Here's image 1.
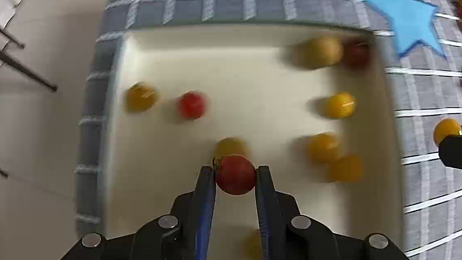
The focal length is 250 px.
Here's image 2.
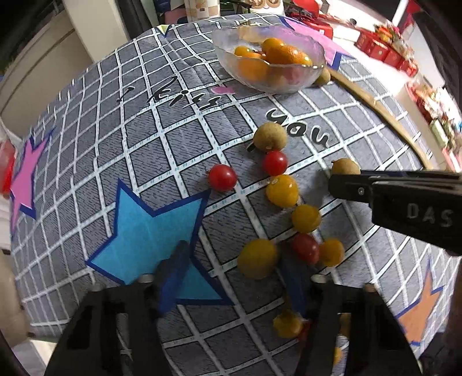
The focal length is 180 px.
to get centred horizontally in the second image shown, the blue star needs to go right.
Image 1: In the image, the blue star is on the right.
